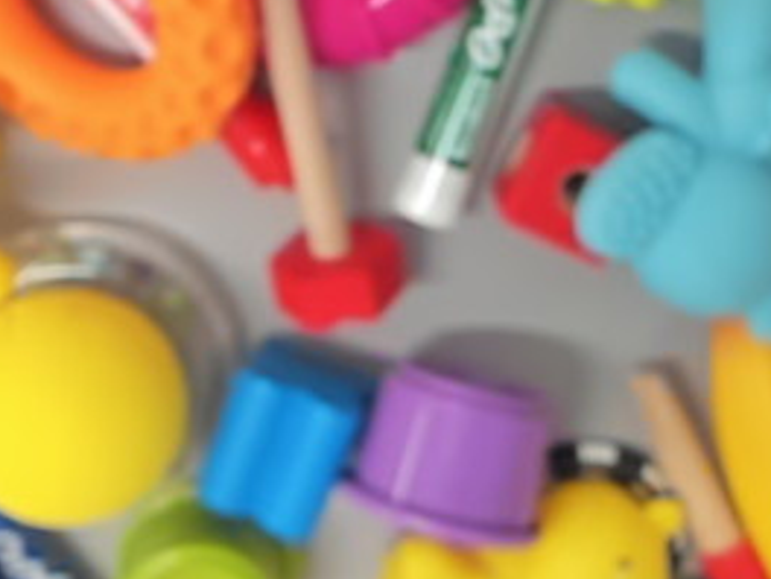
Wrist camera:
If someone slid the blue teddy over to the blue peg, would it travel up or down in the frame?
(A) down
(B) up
A
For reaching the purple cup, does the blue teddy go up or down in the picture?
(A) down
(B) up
A
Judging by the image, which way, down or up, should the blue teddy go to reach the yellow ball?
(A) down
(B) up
A
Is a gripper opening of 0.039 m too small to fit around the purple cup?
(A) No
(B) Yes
B
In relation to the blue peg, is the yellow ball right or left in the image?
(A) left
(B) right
A
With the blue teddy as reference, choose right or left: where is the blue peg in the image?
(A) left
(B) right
A
